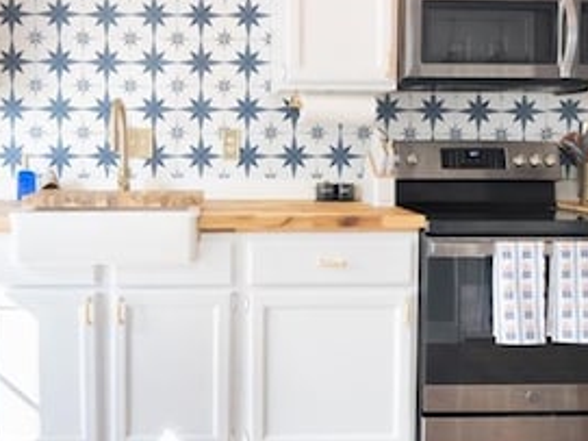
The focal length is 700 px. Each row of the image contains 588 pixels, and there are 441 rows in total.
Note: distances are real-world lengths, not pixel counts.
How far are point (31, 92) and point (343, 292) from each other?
1.54 metres

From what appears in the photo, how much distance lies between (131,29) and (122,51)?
0.10 m

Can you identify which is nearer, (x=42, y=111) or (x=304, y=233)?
(x=304, y=233)

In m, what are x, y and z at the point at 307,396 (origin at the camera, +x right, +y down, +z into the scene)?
(0.04, 0.59, 2.45)

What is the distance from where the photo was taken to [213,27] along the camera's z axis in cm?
289

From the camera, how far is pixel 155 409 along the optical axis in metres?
2.38

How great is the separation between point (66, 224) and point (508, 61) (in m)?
1.68

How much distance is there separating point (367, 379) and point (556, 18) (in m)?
1.46

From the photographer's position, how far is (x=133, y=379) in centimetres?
237

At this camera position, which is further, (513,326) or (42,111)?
(42,111)

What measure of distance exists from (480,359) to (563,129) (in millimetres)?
1189

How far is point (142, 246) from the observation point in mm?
2247

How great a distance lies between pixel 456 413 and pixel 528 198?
1.01 m

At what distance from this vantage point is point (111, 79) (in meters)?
2.87

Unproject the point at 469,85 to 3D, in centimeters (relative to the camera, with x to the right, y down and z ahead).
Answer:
(67, -53, 277)

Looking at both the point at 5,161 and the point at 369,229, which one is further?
the point at 5,161

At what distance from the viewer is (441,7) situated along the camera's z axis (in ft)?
8.41

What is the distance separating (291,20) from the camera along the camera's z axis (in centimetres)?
257

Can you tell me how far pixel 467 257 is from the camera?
242 centimetres

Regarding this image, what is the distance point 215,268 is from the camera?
7.75ft

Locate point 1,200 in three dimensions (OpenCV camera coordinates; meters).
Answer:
(-1.22, -0.08, 2.81)
